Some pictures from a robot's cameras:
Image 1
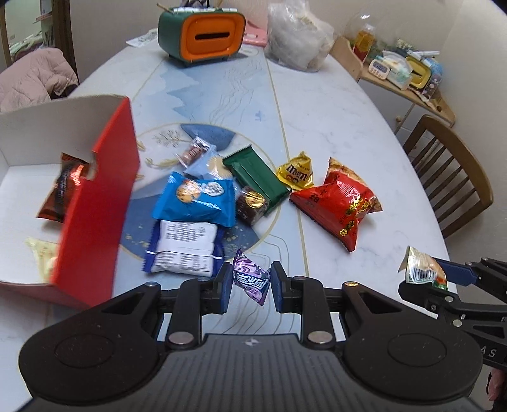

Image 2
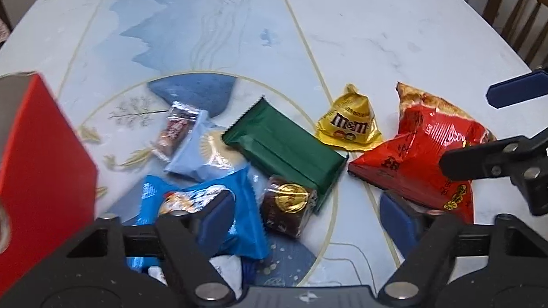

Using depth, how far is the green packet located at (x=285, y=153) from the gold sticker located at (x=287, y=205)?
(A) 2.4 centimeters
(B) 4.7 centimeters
(B)
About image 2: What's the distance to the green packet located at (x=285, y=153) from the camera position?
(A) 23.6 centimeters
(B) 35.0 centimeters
(A)
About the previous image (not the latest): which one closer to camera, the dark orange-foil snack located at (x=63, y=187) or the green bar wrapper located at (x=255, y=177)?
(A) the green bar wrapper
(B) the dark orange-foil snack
(B)
